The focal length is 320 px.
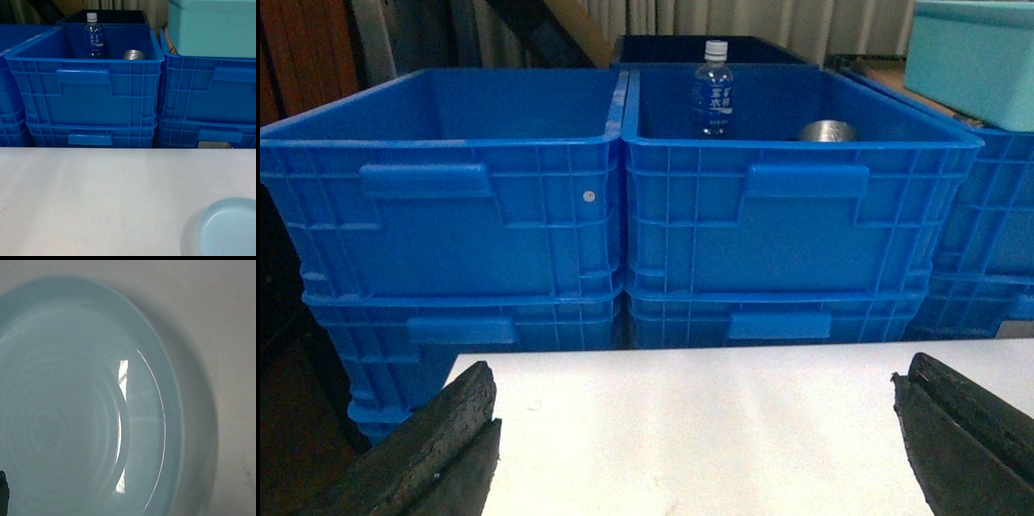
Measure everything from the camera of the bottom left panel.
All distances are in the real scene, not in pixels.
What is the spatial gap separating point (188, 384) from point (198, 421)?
0.019m

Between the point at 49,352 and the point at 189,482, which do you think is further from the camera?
the point at 49,352

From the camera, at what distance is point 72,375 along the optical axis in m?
0.188

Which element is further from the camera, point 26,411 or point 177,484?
point 26,411

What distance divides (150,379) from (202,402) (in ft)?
0.096

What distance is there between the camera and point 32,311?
20.9cm

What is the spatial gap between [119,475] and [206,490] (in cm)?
4.5

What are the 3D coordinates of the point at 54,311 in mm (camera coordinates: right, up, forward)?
(-46, 48, 200)

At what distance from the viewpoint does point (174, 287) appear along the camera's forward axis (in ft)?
0.553

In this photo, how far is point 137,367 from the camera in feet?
0.556

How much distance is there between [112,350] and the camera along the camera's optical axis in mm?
178

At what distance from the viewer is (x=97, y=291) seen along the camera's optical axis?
18.2 centimetres

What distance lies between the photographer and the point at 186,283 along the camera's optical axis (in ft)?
0.545

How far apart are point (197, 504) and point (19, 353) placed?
0.145 metres

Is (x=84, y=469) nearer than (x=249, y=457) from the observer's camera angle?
No

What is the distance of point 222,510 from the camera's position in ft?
0.473

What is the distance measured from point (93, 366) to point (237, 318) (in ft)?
0.261

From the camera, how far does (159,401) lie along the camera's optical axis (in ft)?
0.532

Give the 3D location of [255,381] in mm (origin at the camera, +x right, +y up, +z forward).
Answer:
(57, 3, 147)

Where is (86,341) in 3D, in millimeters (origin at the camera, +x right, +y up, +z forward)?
(-24, 27, 186)

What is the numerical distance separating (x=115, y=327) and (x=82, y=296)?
31 mm
